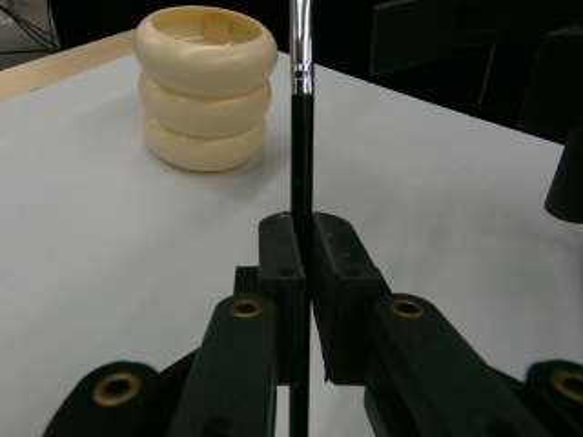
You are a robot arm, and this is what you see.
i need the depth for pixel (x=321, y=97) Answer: Roughly 45.2 cm
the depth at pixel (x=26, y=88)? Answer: Roughly 38.1 cm
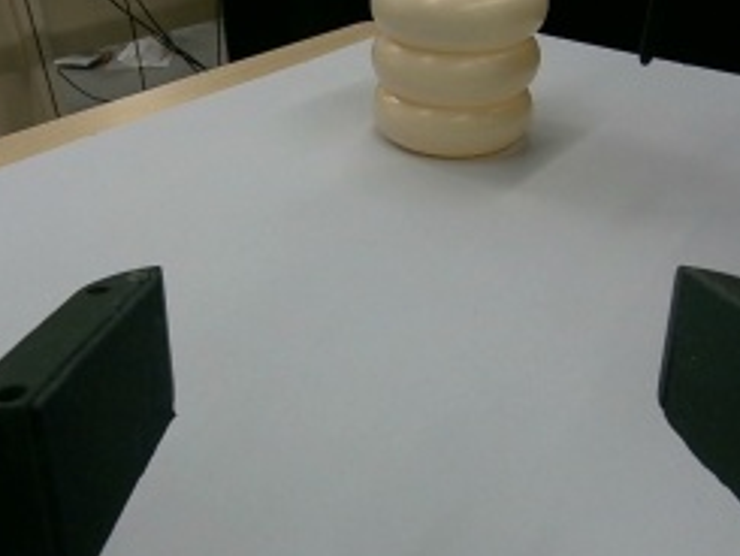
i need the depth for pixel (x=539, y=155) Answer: Roughly 41.4 cm
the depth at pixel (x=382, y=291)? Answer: Roughly 29.8 cm
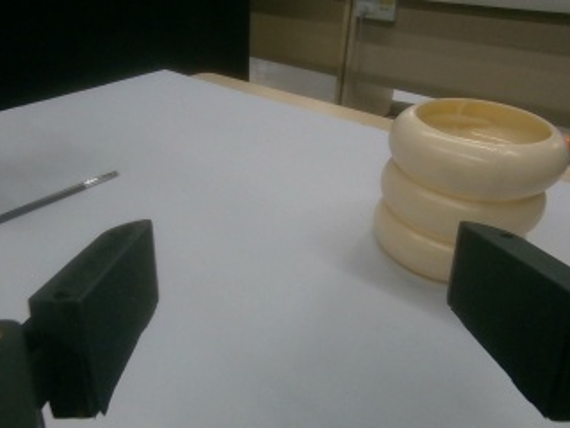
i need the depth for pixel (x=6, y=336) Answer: Roughly 5.8 cm
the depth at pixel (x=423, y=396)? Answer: Roughly 20.5 cm
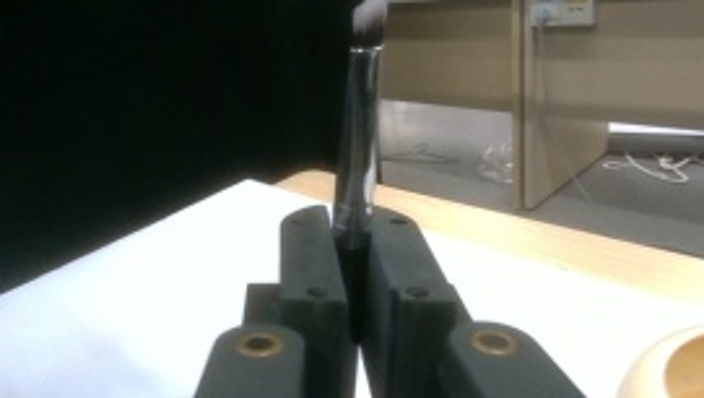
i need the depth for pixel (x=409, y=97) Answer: Roughly 197.1 cm
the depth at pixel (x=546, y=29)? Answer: Roughly 159.1 cm
